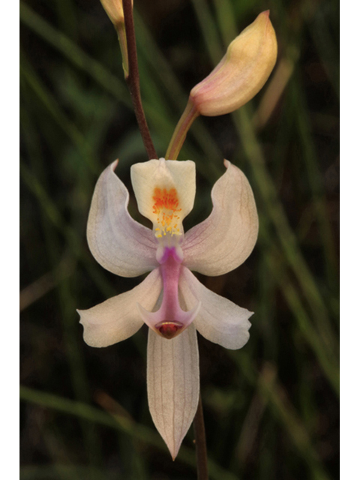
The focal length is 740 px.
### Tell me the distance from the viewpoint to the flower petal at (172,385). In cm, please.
7.0 centimeters

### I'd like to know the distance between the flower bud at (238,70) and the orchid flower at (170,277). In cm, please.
2.1 centimeters

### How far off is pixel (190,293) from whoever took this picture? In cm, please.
7.0 centimeters

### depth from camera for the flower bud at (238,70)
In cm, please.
7.2 centimeters

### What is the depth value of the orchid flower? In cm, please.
7.0 centimeters

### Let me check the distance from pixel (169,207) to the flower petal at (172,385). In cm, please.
1.7 centimeters

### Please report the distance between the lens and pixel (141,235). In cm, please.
7.0 centimeters

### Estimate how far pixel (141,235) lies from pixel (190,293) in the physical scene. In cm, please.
0.7 centimeters

